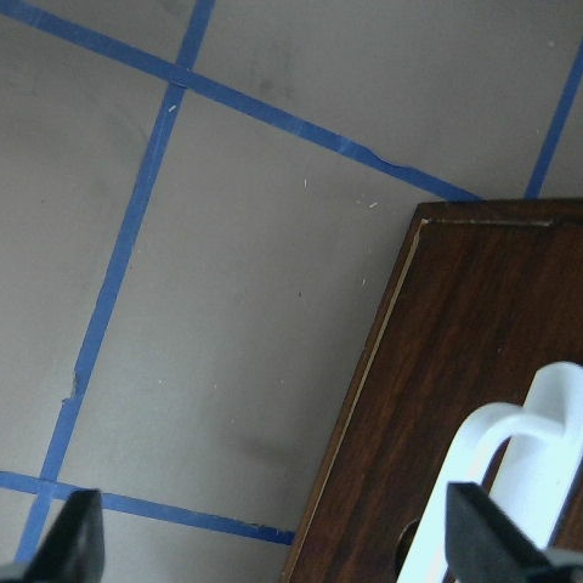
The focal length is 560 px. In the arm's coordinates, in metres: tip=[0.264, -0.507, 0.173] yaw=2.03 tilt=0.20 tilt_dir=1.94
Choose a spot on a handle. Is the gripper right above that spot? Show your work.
Handle: at (548, 431)
Going straight down, the gripper lands at: (189, 358)
Gap right in the image: about 0.104 m
Gap up in the image: about 0.005 m, after correcting for the viewing angle (in raw pixels, the point is below the landing spot)
Image right, in the arm's axes = (cos(yaw), sin(yaw)) = (cos(2.03), sin(2.03)) = (-0.443, 0.896)
Image up, in the arm's axes = (-sin(yaw), cos(yaw)) = (-0.896, -0.443)
Move = gap right * image right + gap up * image up = 0.104 * (-0.443, 0.896) + 0.005 * (-0.896, -0.443) = (-0.051, 0.091) m
New position = tip + move = (0.264, -0.507) + (-0.051, 0.091) = (0.213, -0.416) m
Distance to move = sqrt((-0.051)^2 + 0.091^2) = 0.104 m
Lined up (within 0.02 m)? 0.104 >= 0.02, so no
